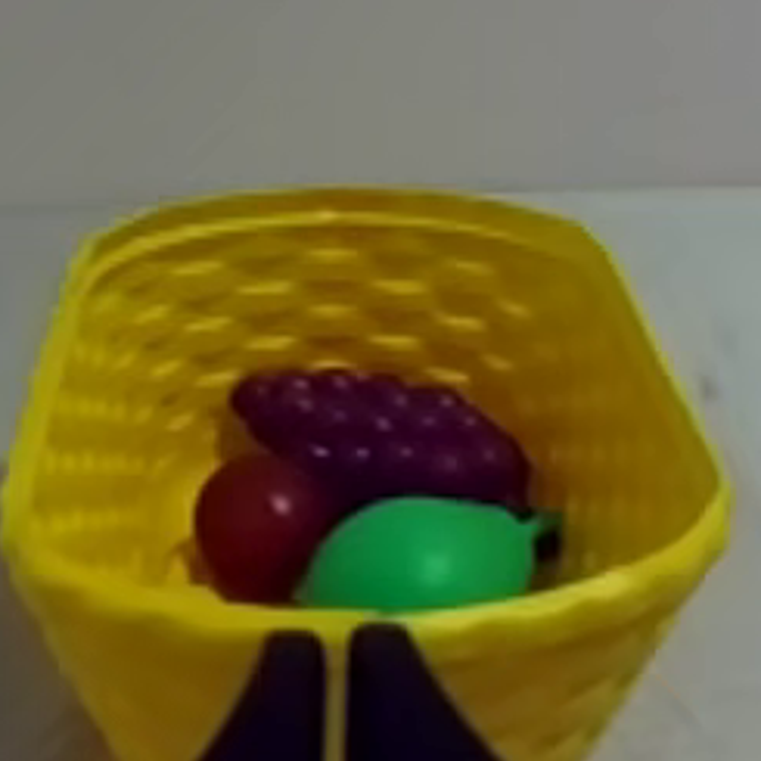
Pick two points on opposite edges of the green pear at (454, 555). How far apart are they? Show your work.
Actual span ≈ 6.9 cm
Edges: (315, 555), (532, 555)
Span in pixels = 532 − 315 = 217 px
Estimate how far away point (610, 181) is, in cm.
69.3
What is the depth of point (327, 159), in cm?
68.7
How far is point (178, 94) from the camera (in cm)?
66.7
